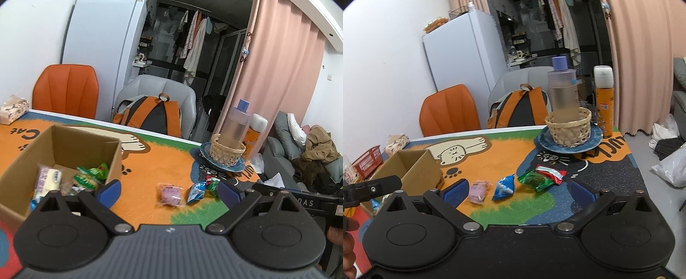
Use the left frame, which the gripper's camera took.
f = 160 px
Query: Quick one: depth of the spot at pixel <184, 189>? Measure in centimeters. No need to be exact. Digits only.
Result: 37
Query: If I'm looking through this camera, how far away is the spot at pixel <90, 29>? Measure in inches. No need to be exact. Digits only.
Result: 32
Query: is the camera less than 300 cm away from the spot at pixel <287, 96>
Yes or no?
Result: Yes
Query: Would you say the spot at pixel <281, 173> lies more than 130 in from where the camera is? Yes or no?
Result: No
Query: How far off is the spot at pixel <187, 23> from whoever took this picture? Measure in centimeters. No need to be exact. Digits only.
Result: 201
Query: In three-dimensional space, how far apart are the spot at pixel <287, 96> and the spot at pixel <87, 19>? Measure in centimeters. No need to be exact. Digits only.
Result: 236
